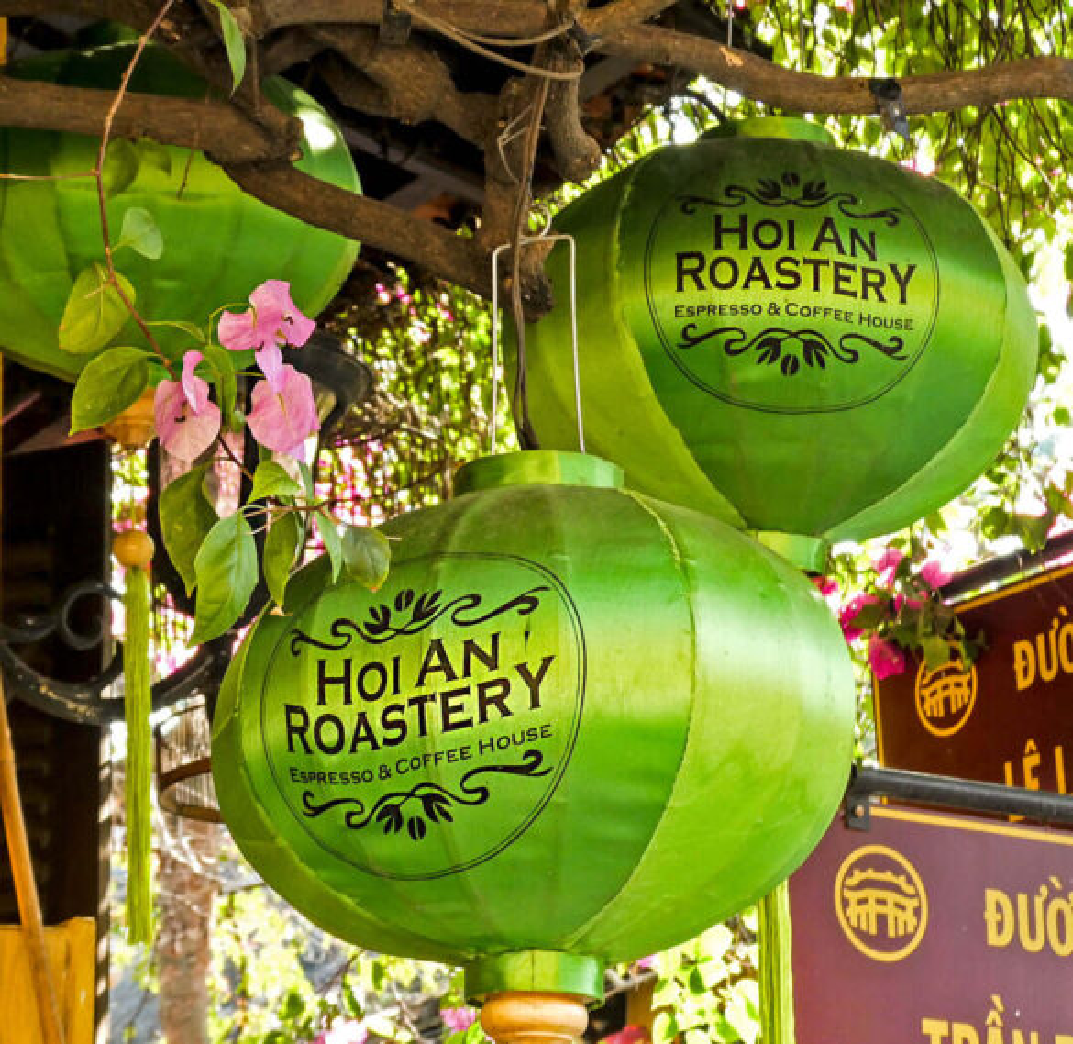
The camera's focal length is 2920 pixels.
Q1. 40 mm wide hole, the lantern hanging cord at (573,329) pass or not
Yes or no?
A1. No.

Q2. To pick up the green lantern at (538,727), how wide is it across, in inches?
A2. Close to 14.6 in.

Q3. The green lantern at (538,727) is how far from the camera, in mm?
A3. It's 1638 mm away.

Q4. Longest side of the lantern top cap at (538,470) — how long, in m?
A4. Maybe 0.102 m.

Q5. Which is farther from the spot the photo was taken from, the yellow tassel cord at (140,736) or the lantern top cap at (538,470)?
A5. I think the yellow tassel cord.

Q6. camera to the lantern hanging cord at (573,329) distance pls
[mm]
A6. Looks like 2007 mm.

